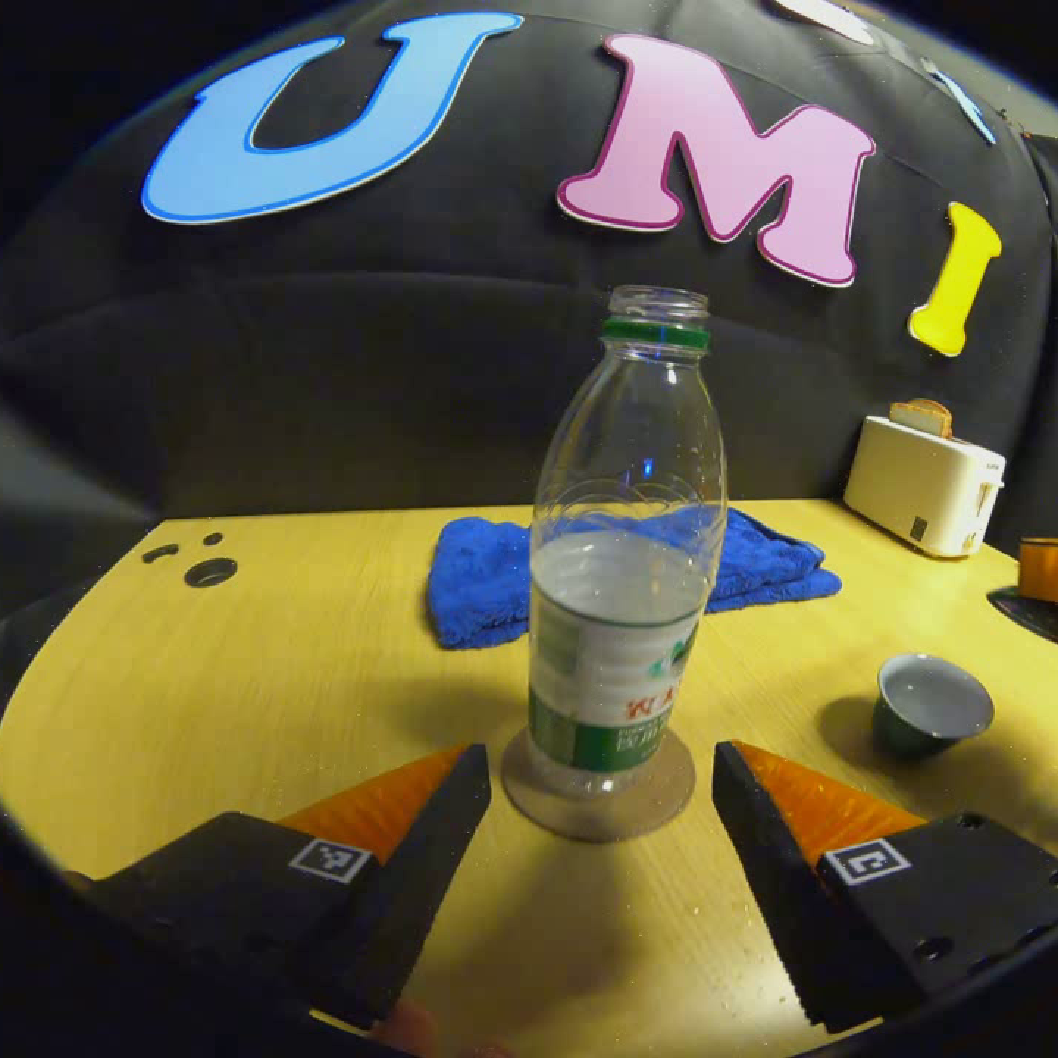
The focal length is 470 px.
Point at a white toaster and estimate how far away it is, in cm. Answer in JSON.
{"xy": [926, 479], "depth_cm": 49.2}
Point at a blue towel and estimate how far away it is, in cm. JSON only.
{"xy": [770, 570], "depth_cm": 39.2}
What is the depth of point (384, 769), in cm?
20.5
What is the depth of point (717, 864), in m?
0.17
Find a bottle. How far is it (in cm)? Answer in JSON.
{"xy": [632, 479], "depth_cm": 12.6}
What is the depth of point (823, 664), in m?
0.32
